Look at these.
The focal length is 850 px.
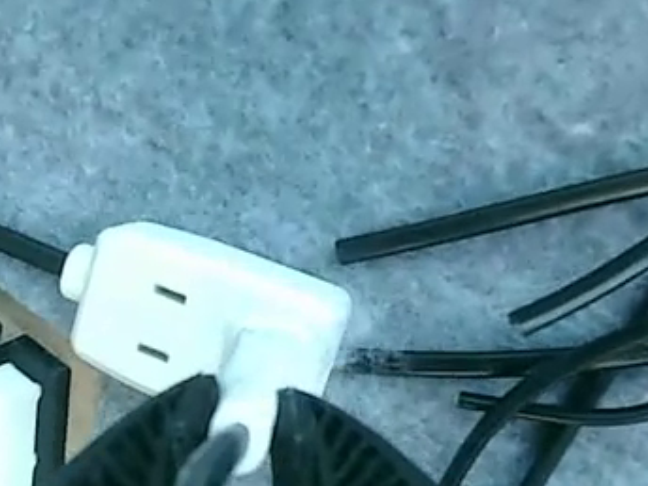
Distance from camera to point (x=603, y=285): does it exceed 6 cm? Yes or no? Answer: Yes.
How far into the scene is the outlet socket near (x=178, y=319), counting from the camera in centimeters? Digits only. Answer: 14.4
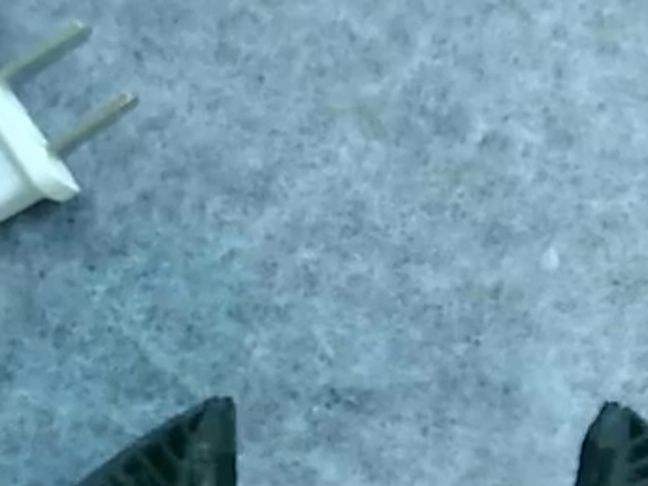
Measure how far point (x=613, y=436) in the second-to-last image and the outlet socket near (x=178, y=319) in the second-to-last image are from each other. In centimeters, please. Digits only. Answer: 8.2
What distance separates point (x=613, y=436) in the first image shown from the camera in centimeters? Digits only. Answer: 15.6
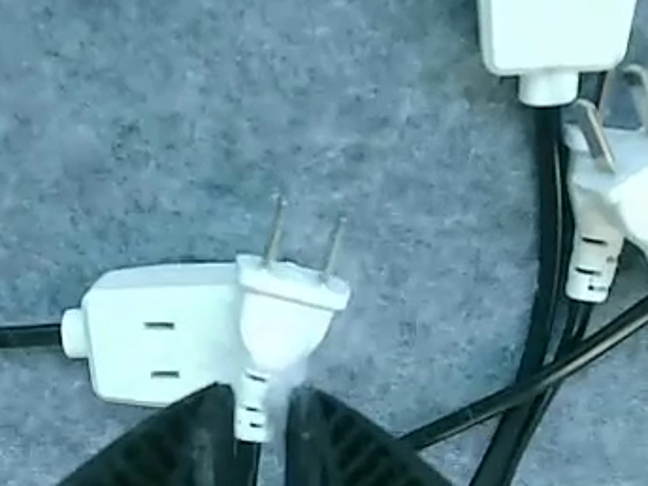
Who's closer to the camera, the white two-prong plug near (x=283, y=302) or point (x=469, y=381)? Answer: white two-prong plug near (x=283, y=302)
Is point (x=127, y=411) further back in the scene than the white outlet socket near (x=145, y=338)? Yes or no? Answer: Yes.
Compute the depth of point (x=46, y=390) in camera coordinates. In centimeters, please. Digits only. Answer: 21.7
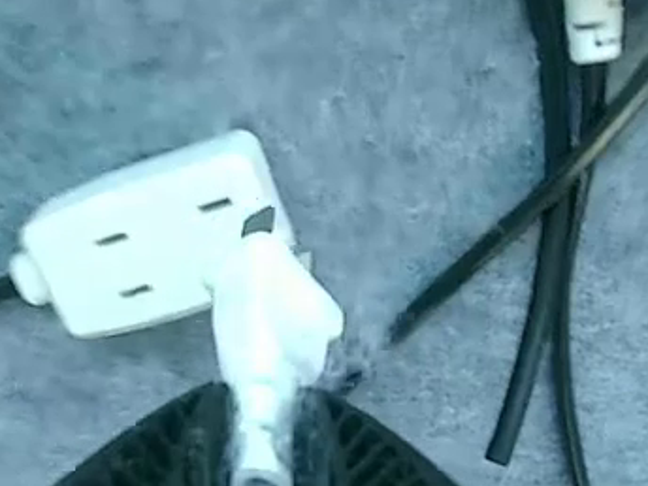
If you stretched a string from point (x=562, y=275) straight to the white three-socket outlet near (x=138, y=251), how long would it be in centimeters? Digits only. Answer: 9.1
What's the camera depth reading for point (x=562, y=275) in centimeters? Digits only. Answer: 18.6
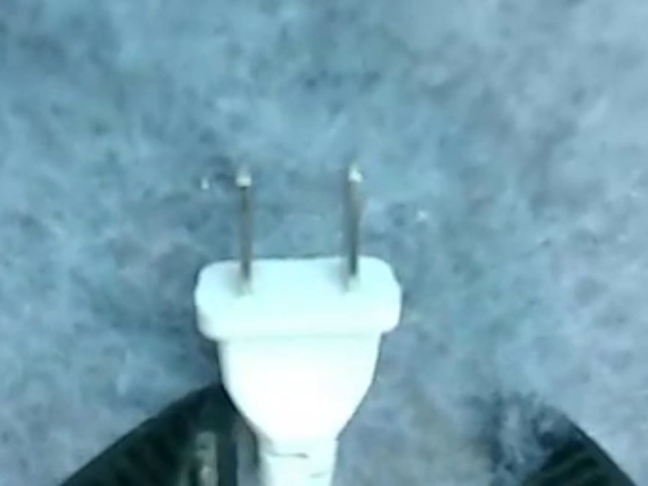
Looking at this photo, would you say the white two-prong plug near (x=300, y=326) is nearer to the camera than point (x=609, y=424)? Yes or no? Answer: Yes.
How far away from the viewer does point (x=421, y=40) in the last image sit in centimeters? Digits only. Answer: 9.8
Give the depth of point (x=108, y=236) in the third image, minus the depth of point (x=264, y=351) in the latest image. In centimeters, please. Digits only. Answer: 10.4
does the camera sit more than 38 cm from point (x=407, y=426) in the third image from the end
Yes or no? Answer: No.
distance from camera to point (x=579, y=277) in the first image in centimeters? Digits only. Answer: 15.1
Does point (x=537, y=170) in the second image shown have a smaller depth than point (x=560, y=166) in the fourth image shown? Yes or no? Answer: Yes.
